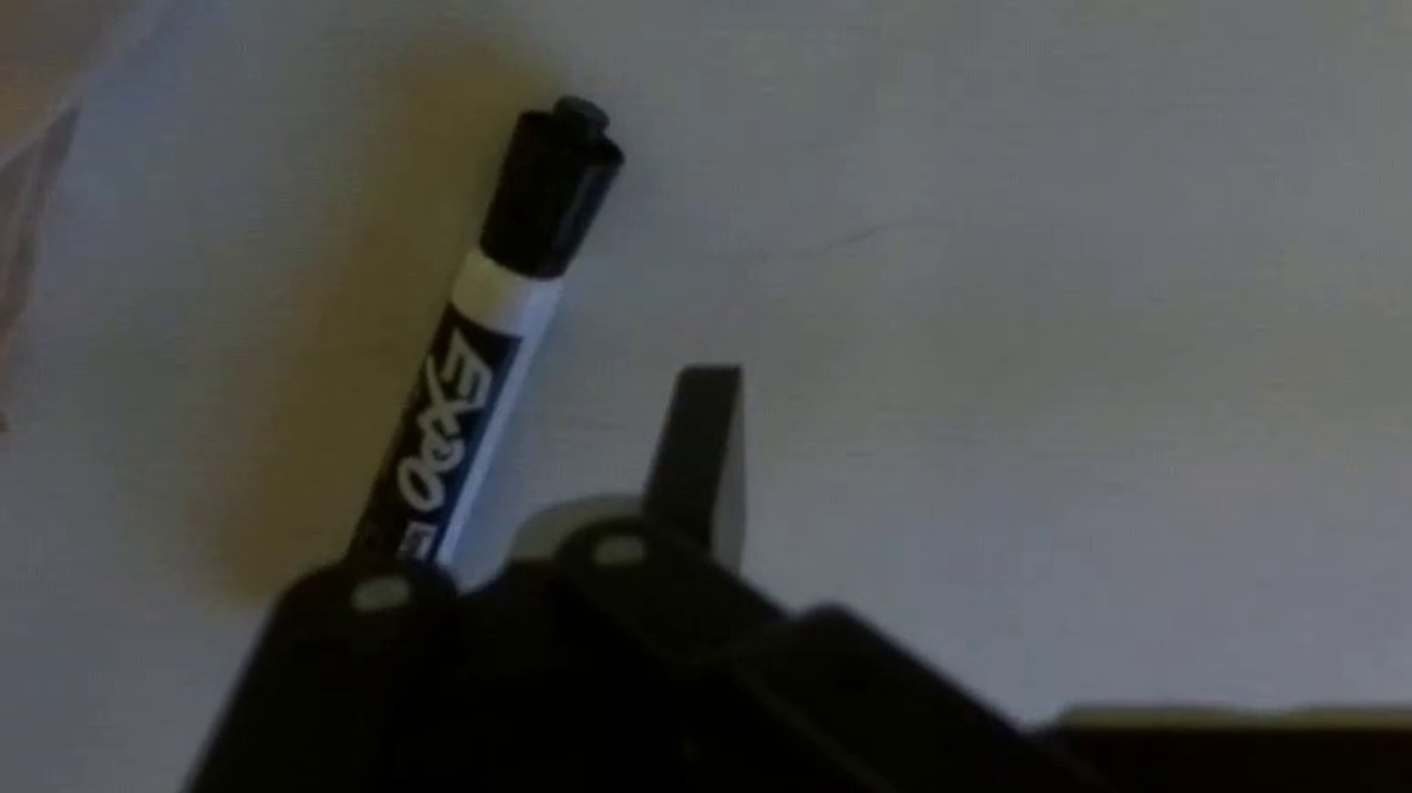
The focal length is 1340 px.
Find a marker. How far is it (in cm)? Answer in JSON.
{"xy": [453, 391], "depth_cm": 23.8}
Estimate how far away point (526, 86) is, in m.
0.230
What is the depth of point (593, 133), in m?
0.229
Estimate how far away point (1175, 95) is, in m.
0.245
